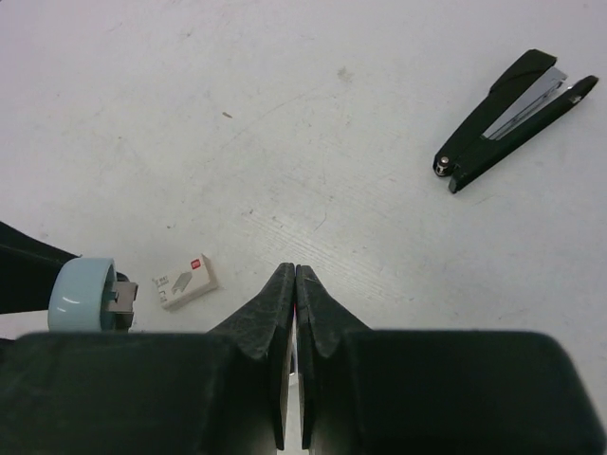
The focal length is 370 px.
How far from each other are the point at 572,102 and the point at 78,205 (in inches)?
18.88

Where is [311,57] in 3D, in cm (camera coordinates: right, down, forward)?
(1.1, -18.0, 39.6)

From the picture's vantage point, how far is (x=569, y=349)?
0.288 metres

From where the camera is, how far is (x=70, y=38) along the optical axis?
1.510 feet

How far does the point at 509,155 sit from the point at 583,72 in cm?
11.0

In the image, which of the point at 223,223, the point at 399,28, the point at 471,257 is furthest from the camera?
the point at 399,28

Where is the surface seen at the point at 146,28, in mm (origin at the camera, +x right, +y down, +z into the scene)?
(-186, -237, 444)

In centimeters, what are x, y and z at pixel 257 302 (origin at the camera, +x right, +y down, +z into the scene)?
(-1.2, 2.1, 10.1)

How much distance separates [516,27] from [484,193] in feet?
0.596

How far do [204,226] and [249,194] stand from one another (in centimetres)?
5.4

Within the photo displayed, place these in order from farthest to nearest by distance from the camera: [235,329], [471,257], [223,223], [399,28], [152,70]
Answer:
1. [152,70]
2. [399,28]
3. [223,223]
4. [471,257]
5. [235,329]

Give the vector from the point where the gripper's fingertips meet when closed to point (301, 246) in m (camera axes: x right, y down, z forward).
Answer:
(0.002, 0.000, 0.194)

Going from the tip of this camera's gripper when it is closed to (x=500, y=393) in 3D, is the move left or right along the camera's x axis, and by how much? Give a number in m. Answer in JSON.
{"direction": "right", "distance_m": 0.019}

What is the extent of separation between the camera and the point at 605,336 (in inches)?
11.26

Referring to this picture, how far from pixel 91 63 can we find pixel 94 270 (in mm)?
420

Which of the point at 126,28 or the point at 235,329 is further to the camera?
the point at 126,28

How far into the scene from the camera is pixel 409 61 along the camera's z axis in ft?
1.235

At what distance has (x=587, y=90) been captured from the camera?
310 millimetres

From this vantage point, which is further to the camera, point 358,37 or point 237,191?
point 358,37

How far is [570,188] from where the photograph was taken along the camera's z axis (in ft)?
1.048

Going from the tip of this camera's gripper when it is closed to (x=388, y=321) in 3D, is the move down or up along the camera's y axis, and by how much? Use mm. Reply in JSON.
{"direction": "down", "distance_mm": 62}

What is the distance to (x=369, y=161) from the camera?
35.5 cm

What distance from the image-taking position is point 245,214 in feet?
1.182

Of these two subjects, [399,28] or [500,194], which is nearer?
[500,194]

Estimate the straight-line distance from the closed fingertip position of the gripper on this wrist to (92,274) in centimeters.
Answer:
7.2

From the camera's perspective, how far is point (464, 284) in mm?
312
